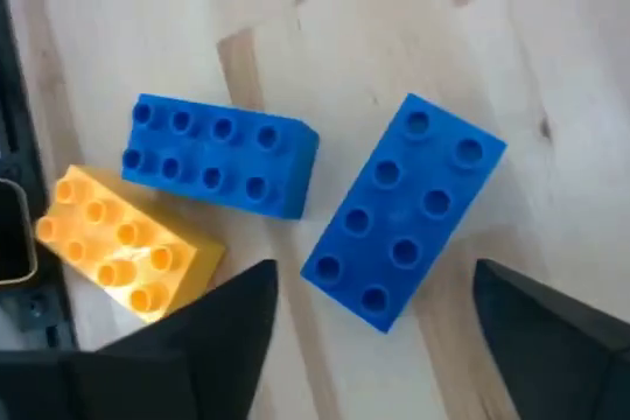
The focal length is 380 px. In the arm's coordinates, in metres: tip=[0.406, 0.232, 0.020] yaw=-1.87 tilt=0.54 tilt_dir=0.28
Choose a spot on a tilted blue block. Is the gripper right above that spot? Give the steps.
Tilted blue block: pixel (405, 210)
Spot straight below the gripper: (378, 276)
Gap right in the image ≈ 0.009 m
Gap up in the image ≈ 0.018 m
Image right, in the arm's axes = (cos(yaw), sin(yaw)) = (cos(-1.87), sin(-1.87)) = (-0.295, -0.956)
Image up, in the arm's axes = (-sin(yaw), cos(yaw)) = (0.956, -0.295)
Move = gap right × image right + gap up × image up = 0.009 × (-0.295, -0.956) + 0.018 × (0.956, -0.295) = (0.015, -0.014) m
Target = tip + move = (0.406, 0.232) + (0.015, -0.014) = (0.421, 0.218) m
Length of the move = √(0.015² + (-0.014)²) = 0.021 m
Lined up (within 0.02 m)? 0.021 ≥ 0.02, so no
